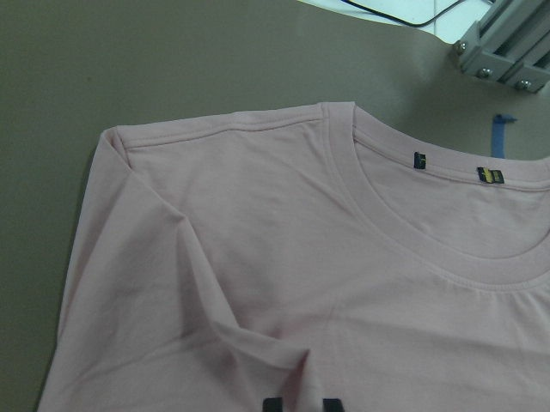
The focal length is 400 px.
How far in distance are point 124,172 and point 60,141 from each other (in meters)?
0.041

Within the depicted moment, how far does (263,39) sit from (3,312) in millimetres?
229

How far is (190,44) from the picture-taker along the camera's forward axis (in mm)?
270

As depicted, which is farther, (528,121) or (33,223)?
(528,121)

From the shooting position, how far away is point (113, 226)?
0.214 metres

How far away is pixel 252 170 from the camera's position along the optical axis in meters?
0.243

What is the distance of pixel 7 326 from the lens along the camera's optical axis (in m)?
0.188

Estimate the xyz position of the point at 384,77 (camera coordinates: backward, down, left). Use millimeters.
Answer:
(-291, -95, -79)

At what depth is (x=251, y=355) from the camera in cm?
19.9

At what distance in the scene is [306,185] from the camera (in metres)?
0.245

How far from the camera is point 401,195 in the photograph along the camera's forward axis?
0.838 ft

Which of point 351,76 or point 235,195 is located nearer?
point 235,195

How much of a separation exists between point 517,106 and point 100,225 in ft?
0.999

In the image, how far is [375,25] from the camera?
1.015ft

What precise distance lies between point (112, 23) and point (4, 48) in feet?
0.217

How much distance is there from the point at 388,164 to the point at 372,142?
0.059 feet

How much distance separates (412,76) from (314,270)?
0.558 ft

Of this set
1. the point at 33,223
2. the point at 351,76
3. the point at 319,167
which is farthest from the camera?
the point at 351,76

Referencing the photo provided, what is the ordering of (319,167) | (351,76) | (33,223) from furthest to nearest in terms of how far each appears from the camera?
(351,76), (319,167), (33,223)

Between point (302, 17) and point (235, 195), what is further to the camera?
point (302, 17)

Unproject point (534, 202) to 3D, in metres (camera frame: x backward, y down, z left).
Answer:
(-0.273, -0.004, -0.178)

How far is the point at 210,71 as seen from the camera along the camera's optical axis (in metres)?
0.265

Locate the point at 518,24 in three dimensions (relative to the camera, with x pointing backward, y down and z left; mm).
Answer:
(-256, -119, -157)
